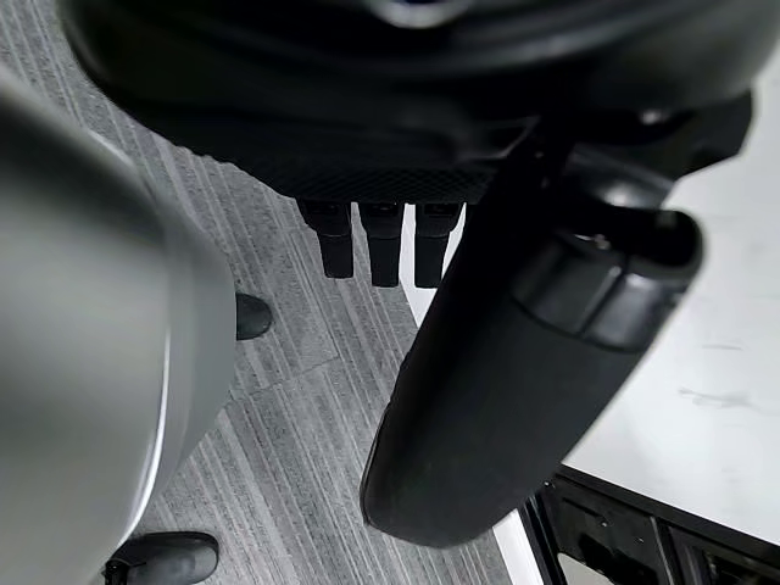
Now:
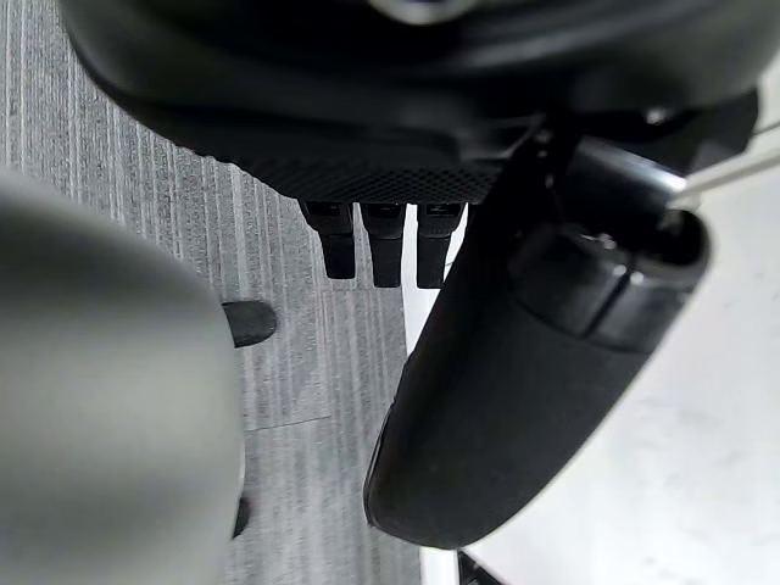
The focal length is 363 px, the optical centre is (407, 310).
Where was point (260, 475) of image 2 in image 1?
[288, 427]
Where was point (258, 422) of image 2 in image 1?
[270, 378]
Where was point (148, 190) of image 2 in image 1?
hidden
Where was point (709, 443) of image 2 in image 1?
[726, 240]
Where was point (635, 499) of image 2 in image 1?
hidden
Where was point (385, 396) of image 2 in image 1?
[389, 323]
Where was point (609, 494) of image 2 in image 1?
hidden
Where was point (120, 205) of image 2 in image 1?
hidden
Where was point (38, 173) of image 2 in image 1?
out of view
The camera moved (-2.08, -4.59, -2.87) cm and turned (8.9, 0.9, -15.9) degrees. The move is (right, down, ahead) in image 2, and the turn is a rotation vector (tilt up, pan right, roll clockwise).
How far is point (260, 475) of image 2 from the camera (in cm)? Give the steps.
In image 1: (288, 427)
Lens distortion: small
Without the rotation = (288, 427) rotated by (-8.9, -0.9, 15.9) degrees = (237, 452)
Disparity in x = 237 - 260 = -23 px
Pixels from centre = 237 - 407 = -170 px
Depth = (focal length * move right - pixels from centre * move ahead) / disparity = (363 * (-2.08) - (-170) * (-2.87)) / (-23) = (-755.04 - 487.9) / (-23) = -1242.94 / (-23) = 54.0 cm
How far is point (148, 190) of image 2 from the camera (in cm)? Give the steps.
In image 1: hidden, so can't triangulate
Depth ≈ 51.4 cm
